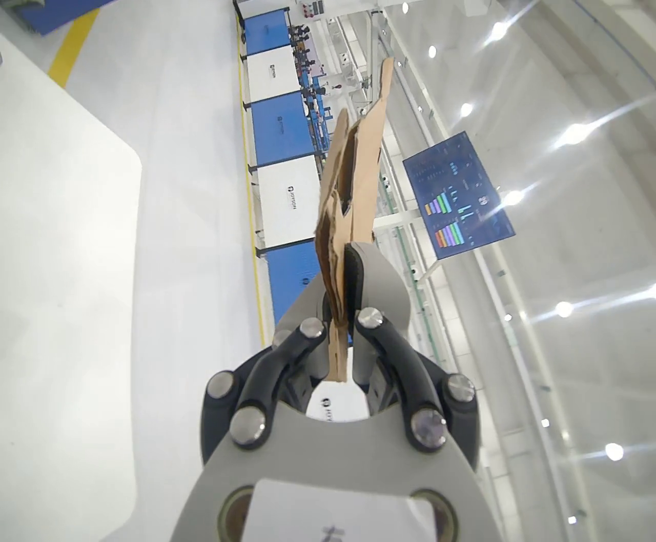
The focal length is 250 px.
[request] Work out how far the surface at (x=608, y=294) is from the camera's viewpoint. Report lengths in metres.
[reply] About 3.08 m
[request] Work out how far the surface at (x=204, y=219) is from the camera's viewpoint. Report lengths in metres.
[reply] About 2.41 m
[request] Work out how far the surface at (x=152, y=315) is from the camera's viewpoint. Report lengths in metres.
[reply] About 1.54 m
